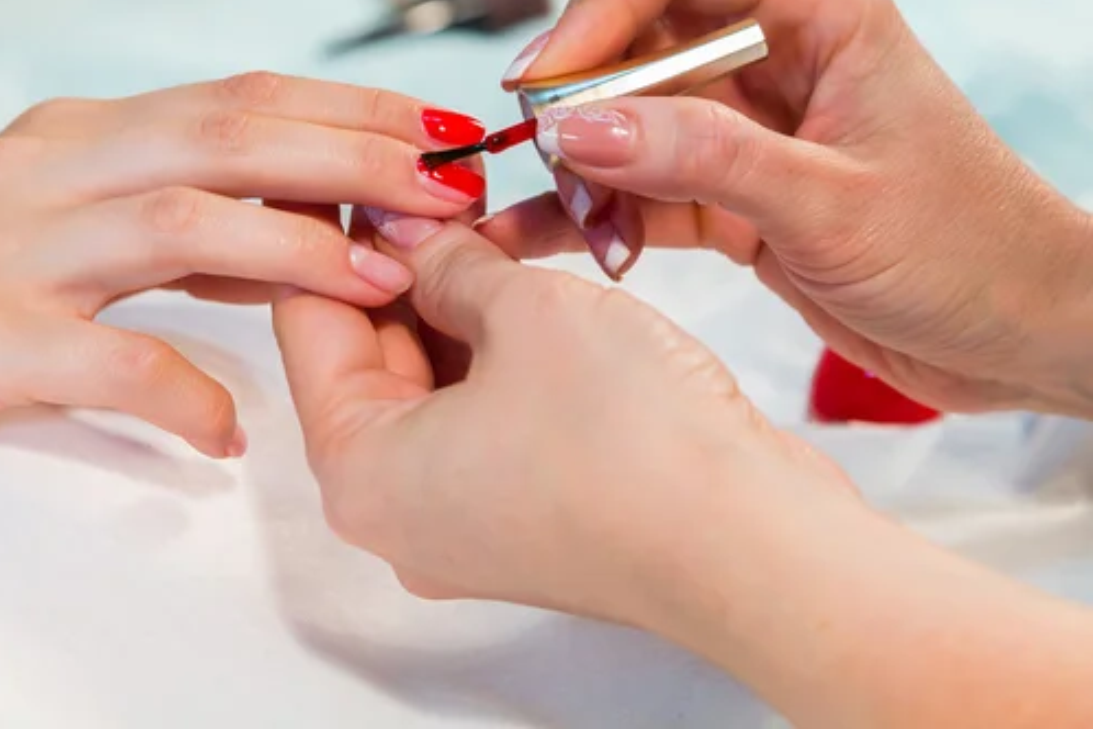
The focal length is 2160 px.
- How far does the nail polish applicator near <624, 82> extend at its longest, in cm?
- 6.8 centimetres
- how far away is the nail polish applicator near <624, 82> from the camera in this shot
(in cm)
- 40.2 centimetres
